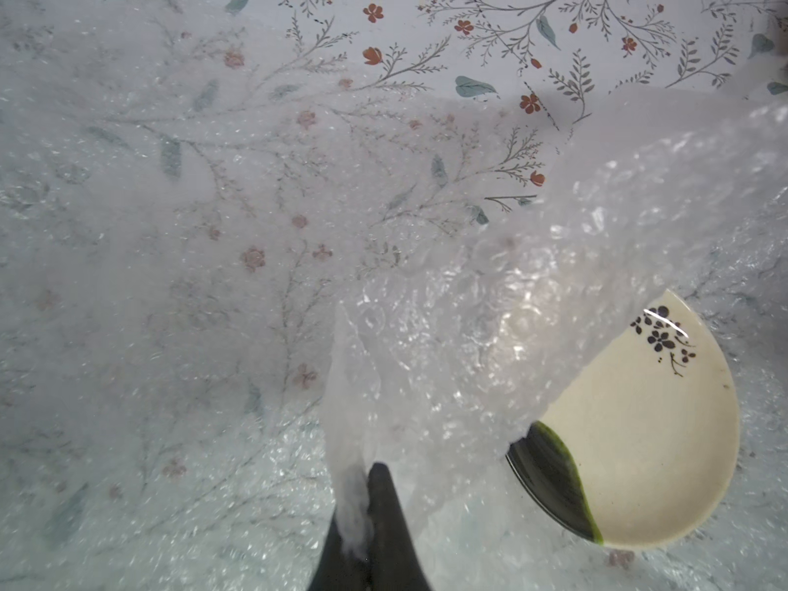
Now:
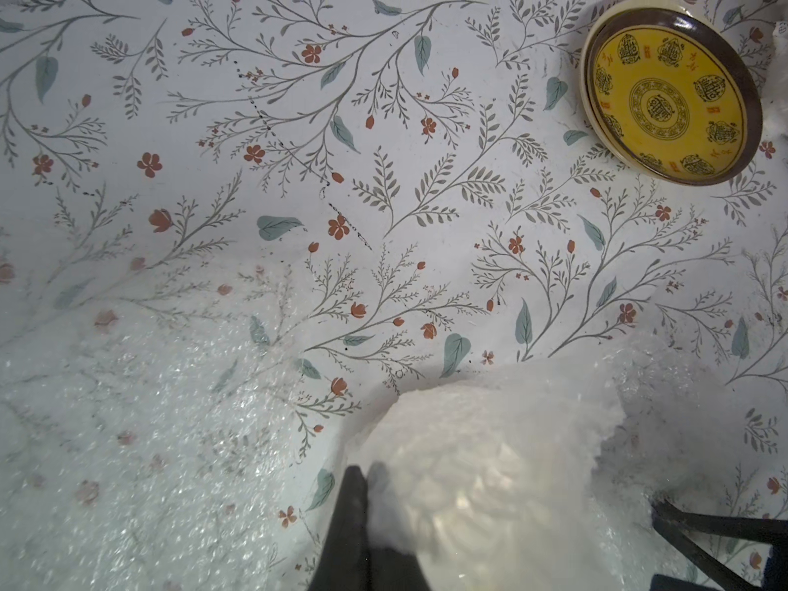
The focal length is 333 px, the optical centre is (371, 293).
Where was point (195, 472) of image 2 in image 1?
[354, 272]
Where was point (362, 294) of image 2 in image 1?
[543, 166]
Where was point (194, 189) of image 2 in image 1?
[406, 40]
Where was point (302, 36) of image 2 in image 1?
out of view
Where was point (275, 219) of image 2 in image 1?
[472, 81]
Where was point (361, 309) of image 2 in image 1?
[541, 178]
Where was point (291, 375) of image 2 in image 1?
[462, 216]
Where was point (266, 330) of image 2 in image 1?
[446, 170]
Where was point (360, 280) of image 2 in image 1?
[544, 153]
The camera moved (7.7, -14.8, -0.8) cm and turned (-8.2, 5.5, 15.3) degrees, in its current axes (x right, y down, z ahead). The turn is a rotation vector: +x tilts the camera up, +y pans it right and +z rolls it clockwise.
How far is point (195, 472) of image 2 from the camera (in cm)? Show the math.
In image 1: (354, 272)
Lens distortion: small, but non-square pixels can throw off triangulation
Estimated depth ≈ 22.1 cm
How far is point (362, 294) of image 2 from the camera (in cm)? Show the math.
In image 1: (543, 166)
Lens distortion: small
Corrected for the turn = (543, 166) rotated by (8.2, -5.5, -15.3) degrees = (469, 75)
Shift in y = 75 − 294 = -219 px
Pixels from centre = 75 − 293 = -218 px
Depth = (focal length × move down − pixels from centre × move ahead) / shift = (333 × (-14.8) − (-218) × (-0.8)) / (-219) = (-4928.4 − 174.4) / (-219) = -5102.8 / (-219) = 23.3 cm
